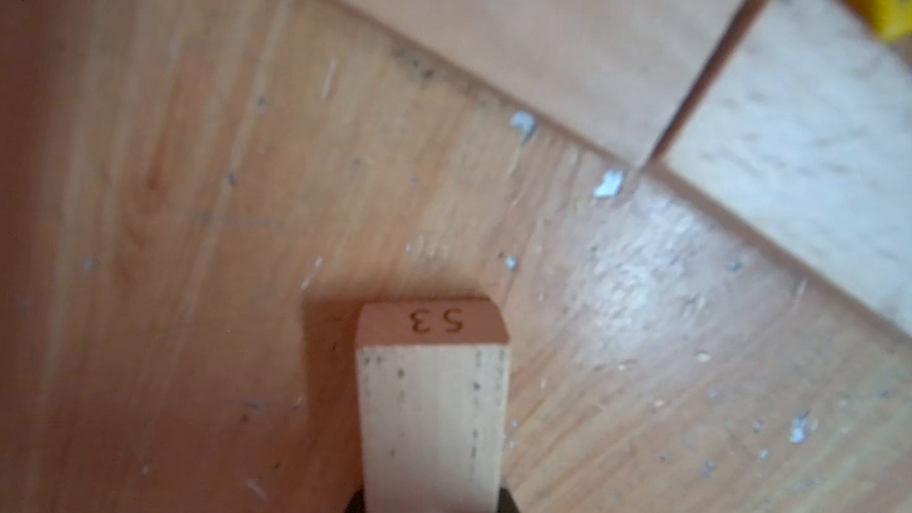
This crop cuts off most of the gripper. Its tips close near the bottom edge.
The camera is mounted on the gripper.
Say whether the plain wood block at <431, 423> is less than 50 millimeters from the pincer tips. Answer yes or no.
yes

